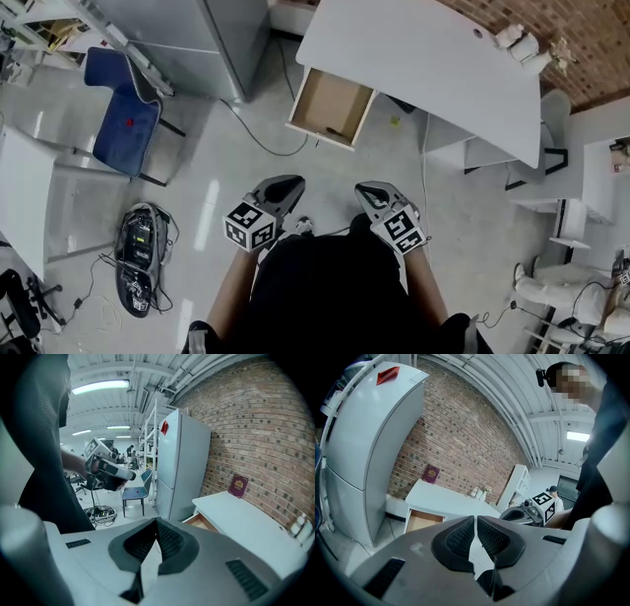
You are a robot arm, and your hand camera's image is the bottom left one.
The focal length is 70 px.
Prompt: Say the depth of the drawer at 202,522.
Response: 1.8 feet.

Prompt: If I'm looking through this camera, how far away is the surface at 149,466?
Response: 5.9 feet.

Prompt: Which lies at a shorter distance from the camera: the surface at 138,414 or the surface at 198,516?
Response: The surface at 198,516.

